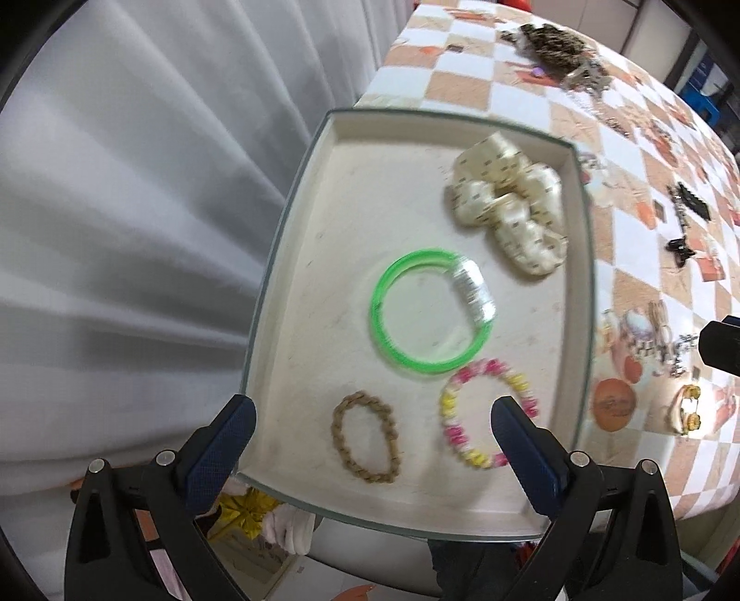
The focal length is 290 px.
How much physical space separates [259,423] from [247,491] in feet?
1.892

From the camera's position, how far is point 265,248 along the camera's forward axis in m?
0.649

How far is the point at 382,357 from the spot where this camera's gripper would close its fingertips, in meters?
0.055

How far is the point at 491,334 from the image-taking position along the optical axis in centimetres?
17.6

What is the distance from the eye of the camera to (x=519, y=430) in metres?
0.083

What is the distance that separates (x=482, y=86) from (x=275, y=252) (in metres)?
0.276

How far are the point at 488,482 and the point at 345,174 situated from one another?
0.258m

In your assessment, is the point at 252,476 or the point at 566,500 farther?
the point at 252,476

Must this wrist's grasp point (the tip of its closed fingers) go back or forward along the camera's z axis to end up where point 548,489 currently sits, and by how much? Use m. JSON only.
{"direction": "back", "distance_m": 0.072}

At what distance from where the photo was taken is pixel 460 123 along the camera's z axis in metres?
0.181

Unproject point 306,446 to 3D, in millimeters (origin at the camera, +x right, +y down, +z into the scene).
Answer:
(-47, 93, 184)

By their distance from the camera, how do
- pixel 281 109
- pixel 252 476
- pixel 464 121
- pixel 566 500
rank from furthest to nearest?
pixel 281 109, pixel 464 121, pixel 252 476, pixel 566 500

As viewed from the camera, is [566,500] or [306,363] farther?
[306,363]

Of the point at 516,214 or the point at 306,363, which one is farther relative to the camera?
the point at 306,363

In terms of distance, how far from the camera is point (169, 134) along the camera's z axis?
259 mm

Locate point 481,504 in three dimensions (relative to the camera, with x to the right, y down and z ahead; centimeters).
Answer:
(7.6, 13.2, 15.7)

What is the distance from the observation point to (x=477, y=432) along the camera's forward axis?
0.166m

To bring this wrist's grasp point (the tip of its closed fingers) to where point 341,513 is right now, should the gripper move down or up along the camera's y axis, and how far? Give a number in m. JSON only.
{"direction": "down", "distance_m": 0.087}

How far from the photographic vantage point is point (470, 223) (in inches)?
7.25

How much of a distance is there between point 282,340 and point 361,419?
3.11 inches

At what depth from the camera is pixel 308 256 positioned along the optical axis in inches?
8.18

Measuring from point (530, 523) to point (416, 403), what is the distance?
0.124m

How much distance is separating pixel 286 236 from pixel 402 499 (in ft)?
0.653

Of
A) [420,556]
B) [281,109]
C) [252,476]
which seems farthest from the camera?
[420,556]

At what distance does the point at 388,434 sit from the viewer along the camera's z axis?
17.5 centimetres

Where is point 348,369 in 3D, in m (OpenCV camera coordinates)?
(-0.016, 0.036, 0.187)

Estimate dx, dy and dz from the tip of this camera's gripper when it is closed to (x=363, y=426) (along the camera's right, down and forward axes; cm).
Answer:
(-0.6, 3.9, 4.8)
